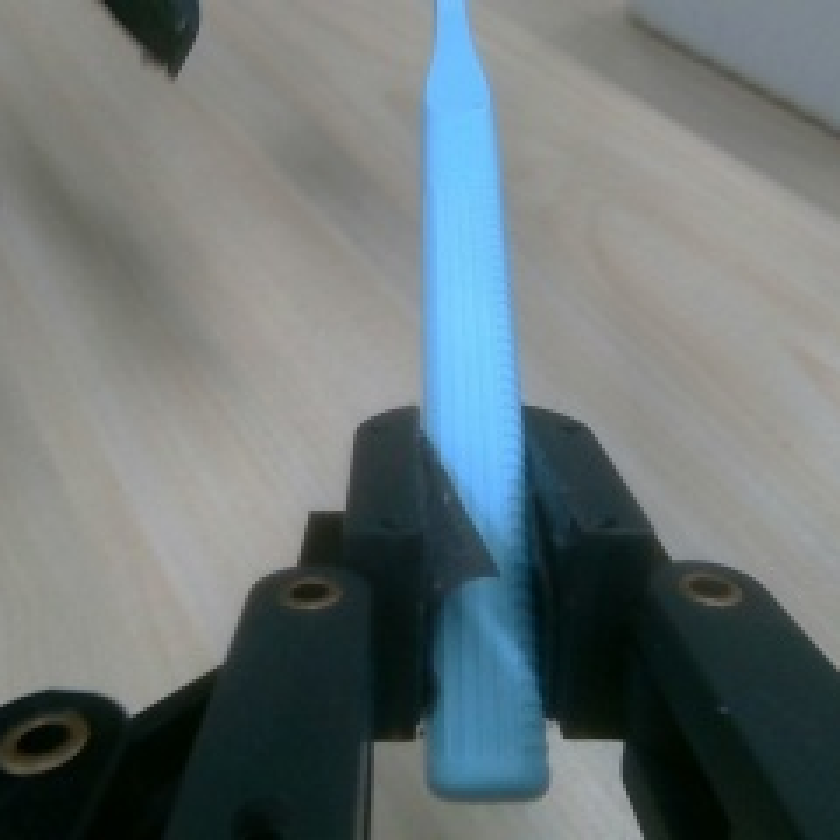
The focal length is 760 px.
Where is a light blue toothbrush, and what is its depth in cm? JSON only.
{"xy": [484, 736], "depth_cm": 7.4}
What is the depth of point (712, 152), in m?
0.23
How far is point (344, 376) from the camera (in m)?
0.19
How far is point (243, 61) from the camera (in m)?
0.28
